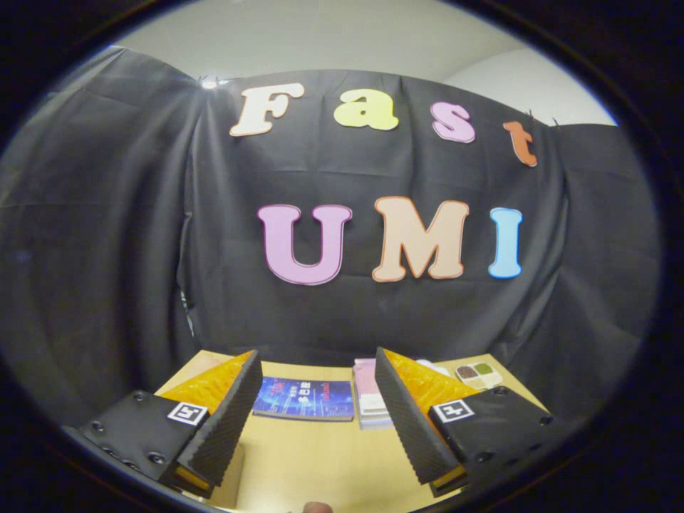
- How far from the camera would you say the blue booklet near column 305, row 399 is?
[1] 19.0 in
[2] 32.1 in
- [1] 19.0 in
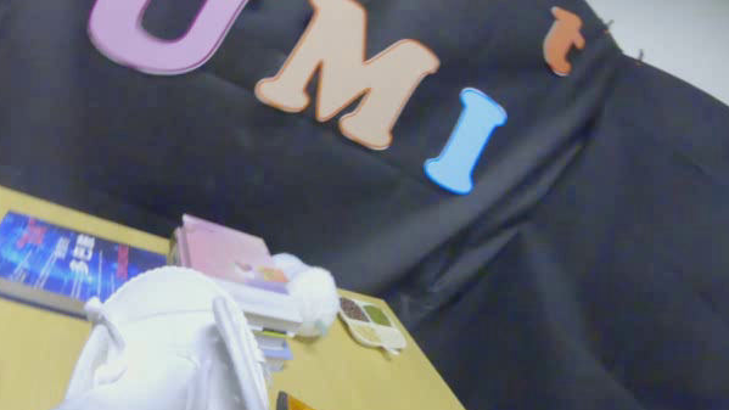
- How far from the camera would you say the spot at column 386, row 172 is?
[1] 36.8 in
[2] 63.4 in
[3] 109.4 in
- [1] 36.8 in
